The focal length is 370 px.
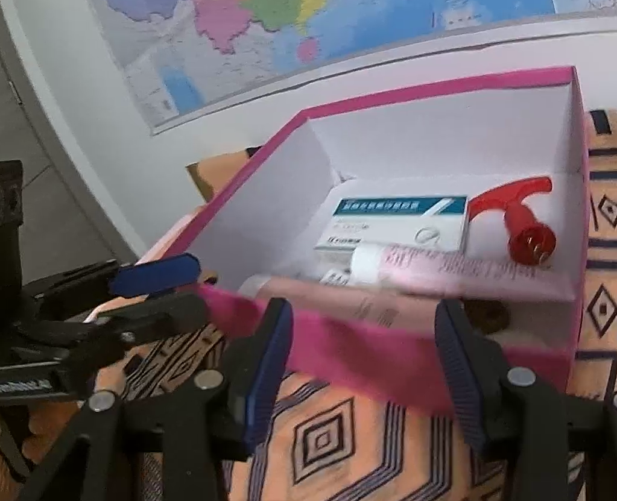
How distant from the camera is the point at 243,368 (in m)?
0.09

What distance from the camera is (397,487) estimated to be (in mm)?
179

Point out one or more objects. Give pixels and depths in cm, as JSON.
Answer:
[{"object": "pink tube", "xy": [450, 264], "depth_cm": 21.7}, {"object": "magenta box", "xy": [377, 349], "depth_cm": 15.7}, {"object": "brownish-pink bottle", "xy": [329, 295], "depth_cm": 25.1}, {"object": "blue-and-white medicine carton", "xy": [395, 222], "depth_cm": 28.9}]

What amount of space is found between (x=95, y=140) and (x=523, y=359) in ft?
4.25

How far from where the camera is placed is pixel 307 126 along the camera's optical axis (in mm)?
405

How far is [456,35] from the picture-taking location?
0.28 metres

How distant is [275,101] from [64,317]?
39.2 cm

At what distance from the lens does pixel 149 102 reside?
0.68 meters

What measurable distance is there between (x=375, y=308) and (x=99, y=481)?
19.5 cm

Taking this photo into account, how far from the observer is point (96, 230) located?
52.69 inches

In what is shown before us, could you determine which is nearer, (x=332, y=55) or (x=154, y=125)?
(x=332, y=55)

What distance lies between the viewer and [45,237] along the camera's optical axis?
116.5cm

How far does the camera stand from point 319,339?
7.32 inches

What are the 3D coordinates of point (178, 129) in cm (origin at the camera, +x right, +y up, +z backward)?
(-26.6, 23.2, -68.3)

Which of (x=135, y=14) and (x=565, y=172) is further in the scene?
(x=135, y=14)

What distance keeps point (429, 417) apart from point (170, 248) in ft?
0.77

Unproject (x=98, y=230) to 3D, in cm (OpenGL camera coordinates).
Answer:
(-86.2, 6.0, -134.3)

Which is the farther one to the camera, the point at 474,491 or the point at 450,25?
the point at 450,25
